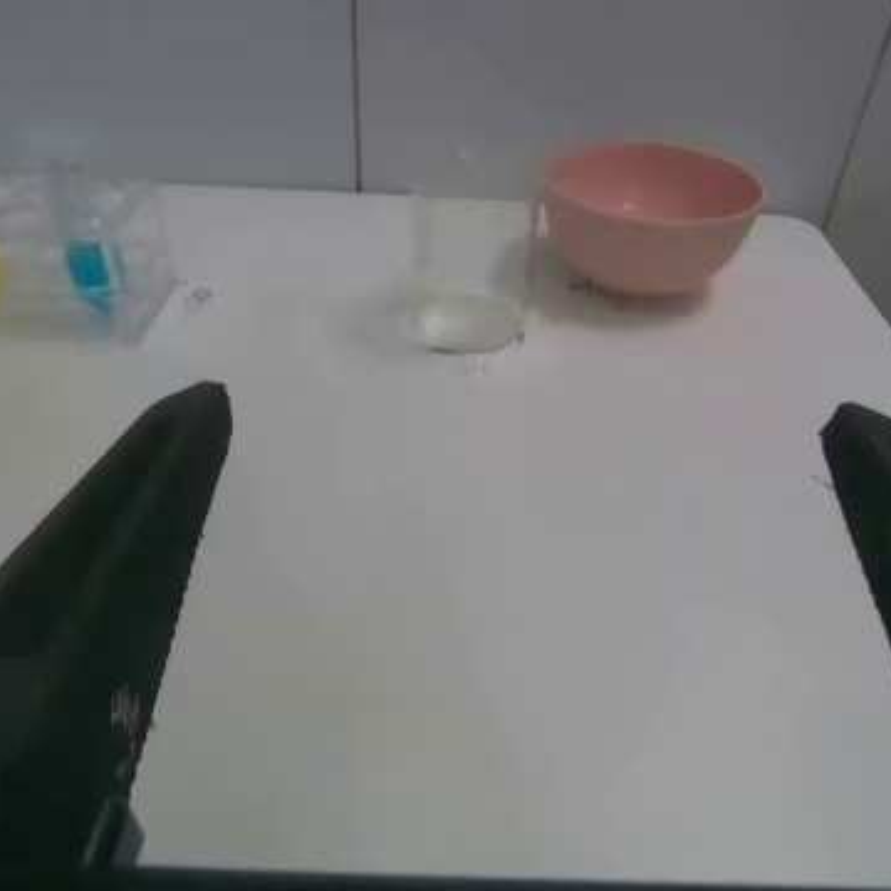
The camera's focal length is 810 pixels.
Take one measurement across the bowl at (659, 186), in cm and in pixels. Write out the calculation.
Actual size ≈ 12.7 cm
Edge pixels: (544, 210), (749, 227)
Size in pixels = √((749 − 544)² + (227 − 210)²) = 206 px
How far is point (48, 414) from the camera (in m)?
0.432
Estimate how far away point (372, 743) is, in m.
0.289
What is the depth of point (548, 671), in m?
0.315
